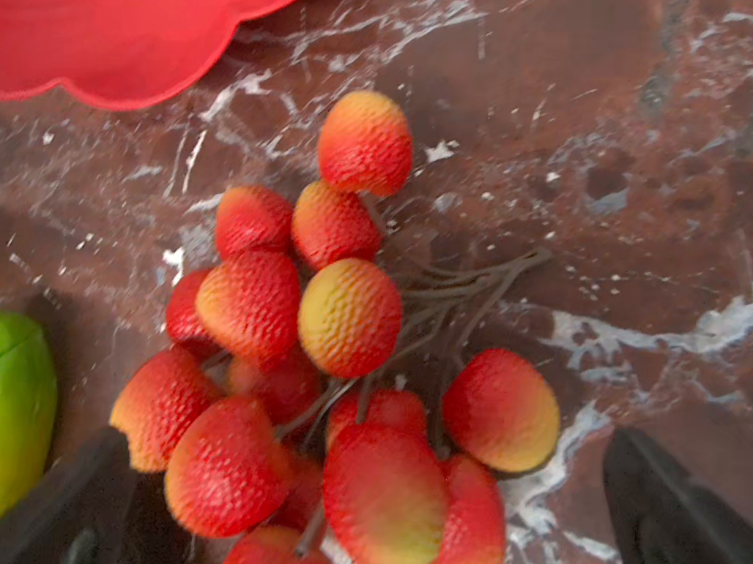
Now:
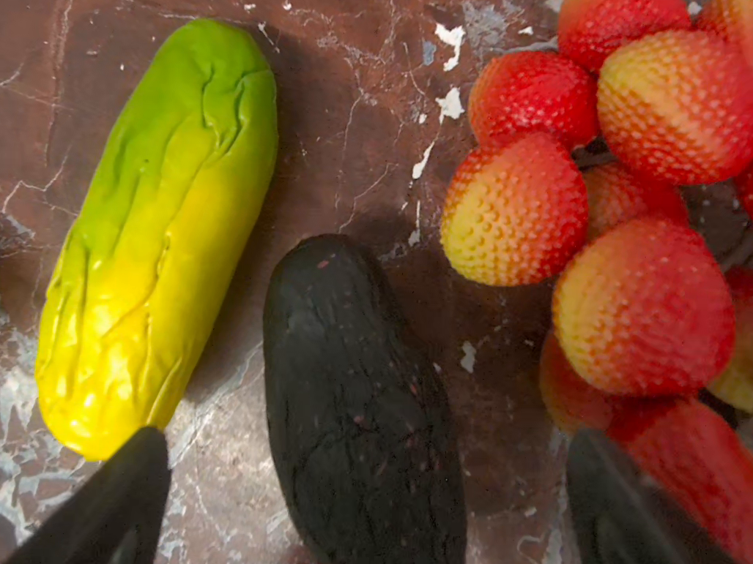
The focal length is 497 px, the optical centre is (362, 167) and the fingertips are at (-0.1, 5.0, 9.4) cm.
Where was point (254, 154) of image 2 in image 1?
[10, 413]
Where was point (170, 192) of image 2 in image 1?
out of view
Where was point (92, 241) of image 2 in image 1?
out of view
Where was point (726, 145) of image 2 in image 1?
[257, 335]
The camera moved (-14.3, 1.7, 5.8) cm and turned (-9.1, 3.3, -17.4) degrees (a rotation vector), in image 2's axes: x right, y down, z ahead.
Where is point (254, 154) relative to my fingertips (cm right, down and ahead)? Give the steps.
Same point in image 1: (10, 413)
Lens distortion: small
Corrected for the turn = (10, 413) rotated by (9.1, -3.3, 17.4) degrees = (-63, 214)
Parallax in x = -63 - 254 = -317 px
Pixels from centre = -63 - 362 = -425 px
Depth = (focal length × move right - pixels from centre × move ahead) / parallax = (497 × (-14.3) - (-425) × 5.8) / (-317) = (-7107.1 - (-2465)) / (-317) = -4642.1 / (-317) = 14.6 cm
Right of the camera = (x - centre x) × depth / focal length = (254 - 362) × 14.6 / 497 = -3.2 cm
Down from the camera = (y - centre y) × depth / focal length = (154 - 167) × 14.6 / 497 = -0.4 cm
From the fingertips = (right, down, depth) - fingertips = (-3.2, -0.4, 14.6) - (-0.1, 5.0, 9.4) = (-3.1, -5.4, 5.2) cm
Is that point where the fingertips would close? no
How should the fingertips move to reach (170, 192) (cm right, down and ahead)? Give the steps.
Same point in image 1: out of view, so can't triangulate
Depth ≈ 13.5 cm
Right of the camera = (x - centre x) × depth / focal length = (170 - 362) × 13.5 / 497 = -5.2 cm
Down from the camera = (y - centre y) × depth / focal length = (192 - 167) × 13.5 / 497 = 0.7 cm
From the fingertips = (right, down, depth) - fingertips = (-5.2, 0.7, 13.5) - (-0.1, 5.0, 9.4) = (-5.1, -4.3, 4.1) cm
Is that point where the fingertips would close? no
